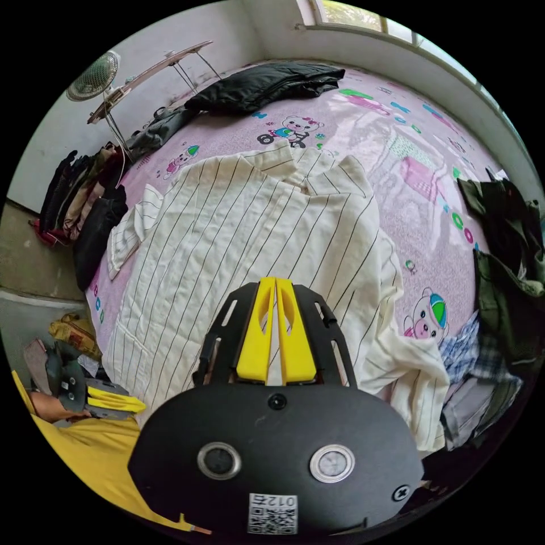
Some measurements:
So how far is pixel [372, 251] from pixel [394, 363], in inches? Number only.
5.3

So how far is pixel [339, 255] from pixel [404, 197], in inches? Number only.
6.8

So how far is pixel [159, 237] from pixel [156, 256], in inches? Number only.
1.3

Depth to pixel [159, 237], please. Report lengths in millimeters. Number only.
221

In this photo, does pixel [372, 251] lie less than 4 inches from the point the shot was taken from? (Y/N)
N

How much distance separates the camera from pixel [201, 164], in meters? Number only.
0.201

